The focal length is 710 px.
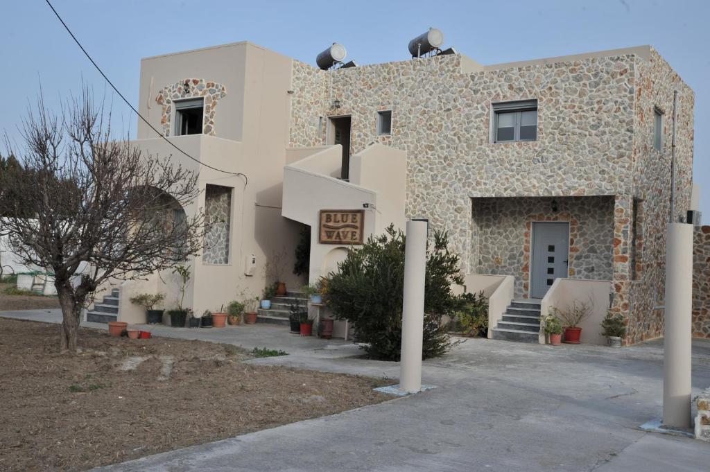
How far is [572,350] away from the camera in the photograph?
15.0m

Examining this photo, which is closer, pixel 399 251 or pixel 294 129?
pixel 399 251

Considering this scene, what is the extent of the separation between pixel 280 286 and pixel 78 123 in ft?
29.3

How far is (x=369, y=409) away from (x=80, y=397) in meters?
3.44

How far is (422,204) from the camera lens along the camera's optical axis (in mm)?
19219

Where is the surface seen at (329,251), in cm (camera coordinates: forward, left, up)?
(1734, 62, -37)

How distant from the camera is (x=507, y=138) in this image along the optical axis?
59.4 ft

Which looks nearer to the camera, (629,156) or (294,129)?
(629,156)

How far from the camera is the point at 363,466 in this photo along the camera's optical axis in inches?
233

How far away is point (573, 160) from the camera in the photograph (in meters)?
16.9

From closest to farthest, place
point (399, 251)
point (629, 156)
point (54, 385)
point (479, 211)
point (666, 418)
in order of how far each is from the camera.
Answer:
point (666, 418), point (54, 385), point (399, 251), point (629, 156), point (479, 211)

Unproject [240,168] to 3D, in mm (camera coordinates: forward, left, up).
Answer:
(18703, 2997, 1785)

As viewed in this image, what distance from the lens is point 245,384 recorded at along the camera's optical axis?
31.2ft

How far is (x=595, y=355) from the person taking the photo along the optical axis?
46.7 feet

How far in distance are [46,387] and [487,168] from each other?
1221cm

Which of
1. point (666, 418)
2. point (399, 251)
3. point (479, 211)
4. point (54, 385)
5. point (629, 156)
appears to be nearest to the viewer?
point (666, 418)

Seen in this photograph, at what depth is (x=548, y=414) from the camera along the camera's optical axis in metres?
8.27

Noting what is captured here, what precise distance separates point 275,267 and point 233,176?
117 inches

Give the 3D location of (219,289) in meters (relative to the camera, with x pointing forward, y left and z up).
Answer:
(18.20, 3.47, -1.37)

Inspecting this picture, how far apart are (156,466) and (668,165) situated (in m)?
16.9

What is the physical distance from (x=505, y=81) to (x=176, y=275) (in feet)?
31.4

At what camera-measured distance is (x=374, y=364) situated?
38.9 feet

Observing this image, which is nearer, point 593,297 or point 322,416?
point 322,416
